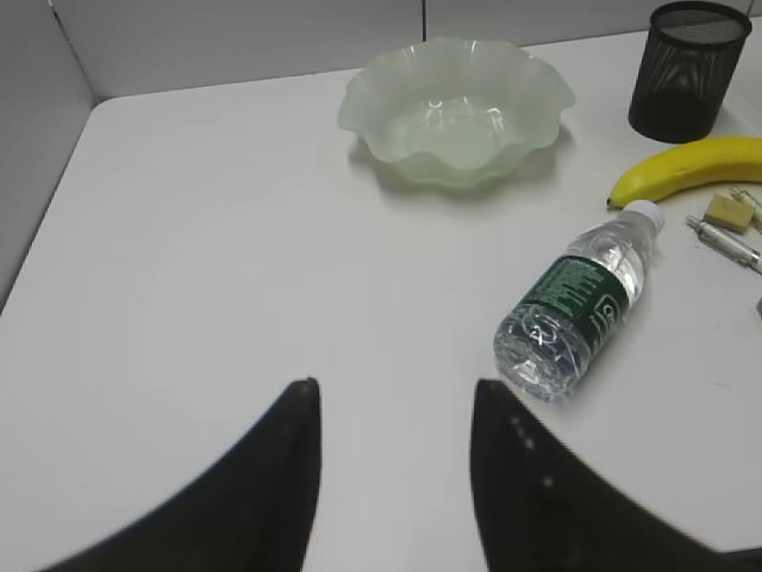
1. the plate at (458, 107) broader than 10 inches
No.
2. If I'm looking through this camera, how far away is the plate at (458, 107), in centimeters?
62.0 centimeters.
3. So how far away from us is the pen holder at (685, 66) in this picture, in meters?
0.506 meters.
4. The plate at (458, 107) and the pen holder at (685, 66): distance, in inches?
8.3 inches.
